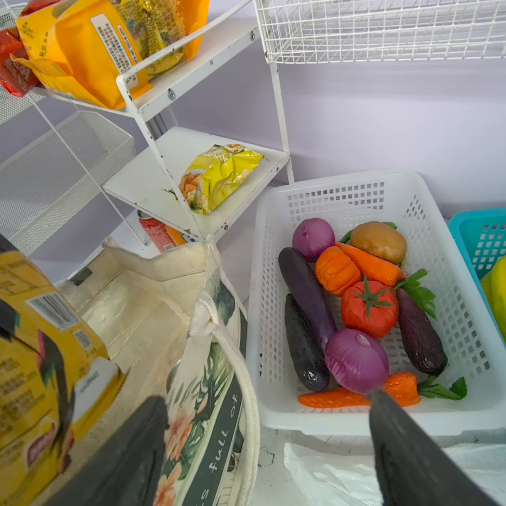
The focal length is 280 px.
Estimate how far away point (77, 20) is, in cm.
21.6
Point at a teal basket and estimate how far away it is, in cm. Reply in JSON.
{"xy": [491, 232], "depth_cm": 39.0}
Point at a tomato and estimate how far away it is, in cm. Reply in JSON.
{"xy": [367, 299], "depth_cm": 38.0}
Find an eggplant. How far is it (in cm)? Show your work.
Pixel: (306, 352)
Edge pixels: (289, 294), (317, 391)
Span in the image = √((317 - 289)² + (391 - 294)²) = 101 px
True span ≈ 13.6 cm
Depth = focal length × true span / span in the image = 280 × 13.6 / 101 = 37.7 cm
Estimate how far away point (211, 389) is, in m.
0.234
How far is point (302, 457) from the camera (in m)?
0.312
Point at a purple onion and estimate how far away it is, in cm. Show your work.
Pixel: (356, 359)
Edge pixels: (334, 376), (380, 345)
Span in the image = √((380 - 334)² + (376 - 345)²) = 55 px
True span ≈ 6.4 cm
Depth = focal length × true span / span in the image = 280 × 6.4 / 55 = 32.6 cm
